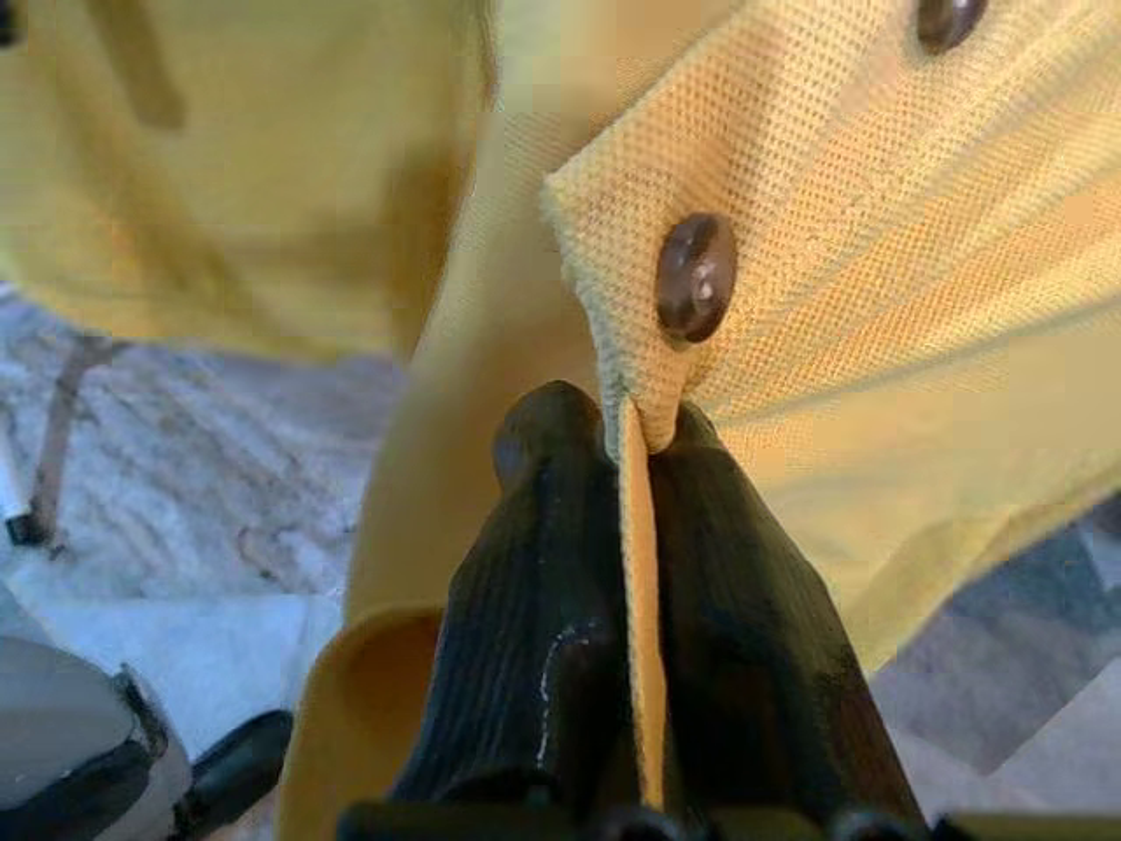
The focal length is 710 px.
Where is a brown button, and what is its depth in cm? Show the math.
Location: (696, 279)
Edge pixels: (691, 343), (700, 215)
Size in the image = sqrt((700 - 691)^2 + (343 - 215)^2) = 128 px
Actual size ≈ 1.2 cm
Distance from the camera = focal length * actual size / size in the image = 710 * 1.2 / 128 = 6.7 cm
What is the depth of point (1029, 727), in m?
0.865
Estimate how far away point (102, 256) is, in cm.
23.2
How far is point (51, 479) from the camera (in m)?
0.837
